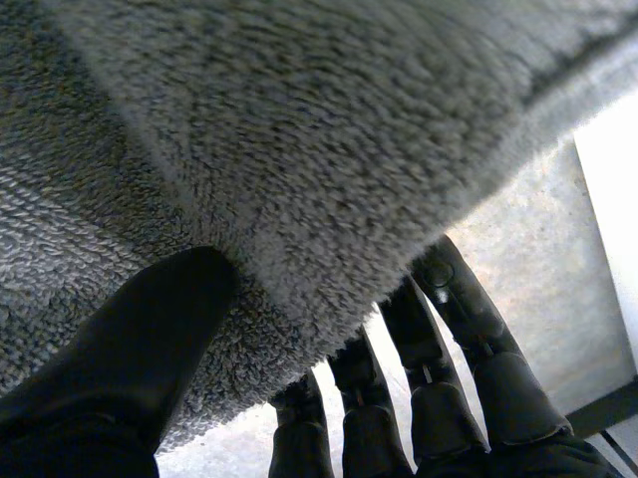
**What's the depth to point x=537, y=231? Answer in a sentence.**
From the viewpoint of this photo, point x=537, y=231 is 5.4 ft away.

